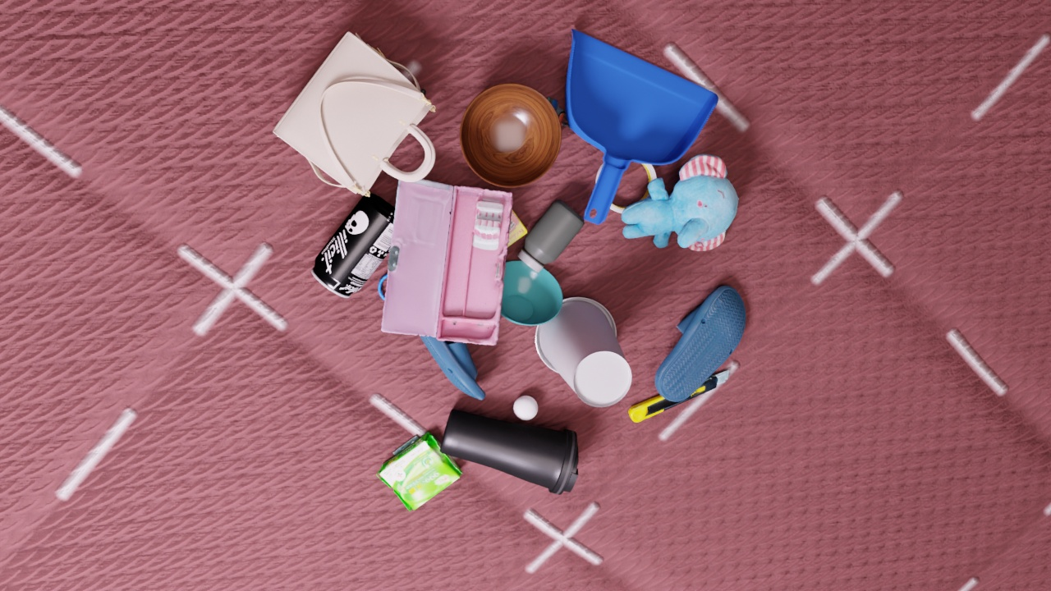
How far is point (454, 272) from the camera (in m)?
1.079
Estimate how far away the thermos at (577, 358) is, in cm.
112.9
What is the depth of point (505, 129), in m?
1.076
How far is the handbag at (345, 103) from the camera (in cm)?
105.6
